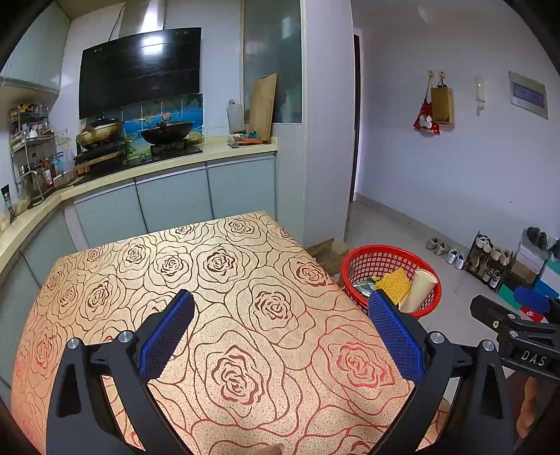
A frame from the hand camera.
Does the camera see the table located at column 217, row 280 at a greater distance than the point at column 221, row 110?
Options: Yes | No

No

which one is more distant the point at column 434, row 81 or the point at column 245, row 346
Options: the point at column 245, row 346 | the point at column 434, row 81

the point at column 434, row 81

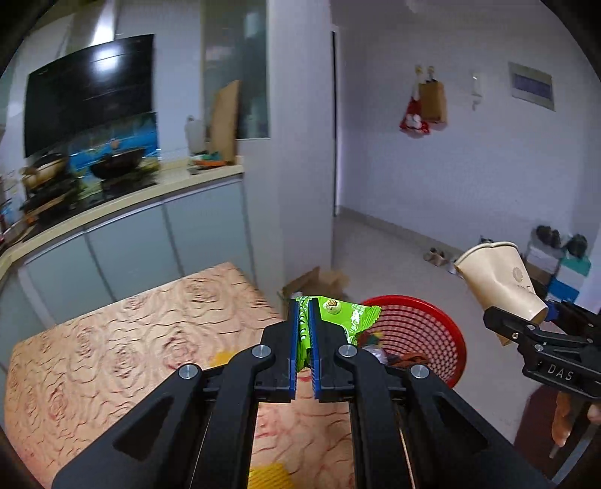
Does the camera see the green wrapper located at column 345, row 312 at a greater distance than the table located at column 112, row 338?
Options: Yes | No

No

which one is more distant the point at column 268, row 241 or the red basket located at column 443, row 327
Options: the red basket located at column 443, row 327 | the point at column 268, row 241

the point at column 268, row 241

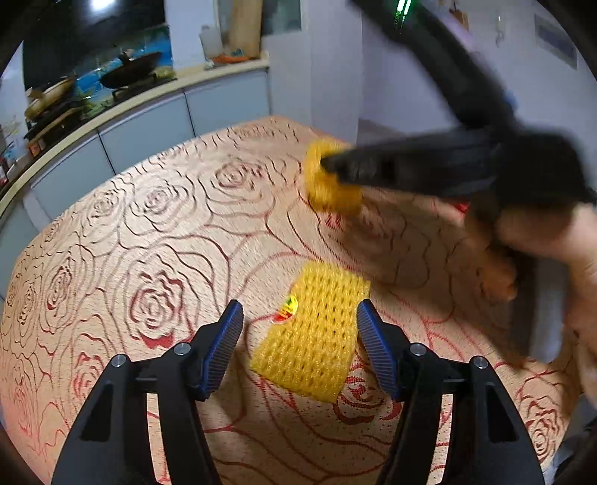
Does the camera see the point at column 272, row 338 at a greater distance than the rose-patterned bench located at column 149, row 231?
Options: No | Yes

No

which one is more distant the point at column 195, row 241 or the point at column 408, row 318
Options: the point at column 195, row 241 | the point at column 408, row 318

the point at column 195, row 241

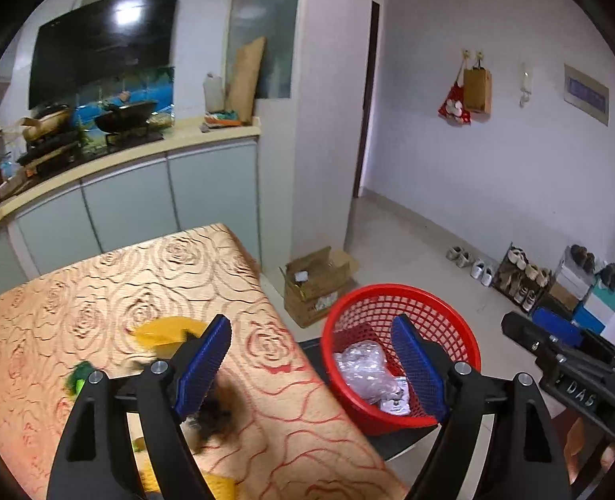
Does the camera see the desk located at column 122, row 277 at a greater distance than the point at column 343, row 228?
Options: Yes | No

No

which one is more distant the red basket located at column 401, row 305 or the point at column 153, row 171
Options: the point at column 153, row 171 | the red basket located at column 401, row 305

the point at column 153, row 171

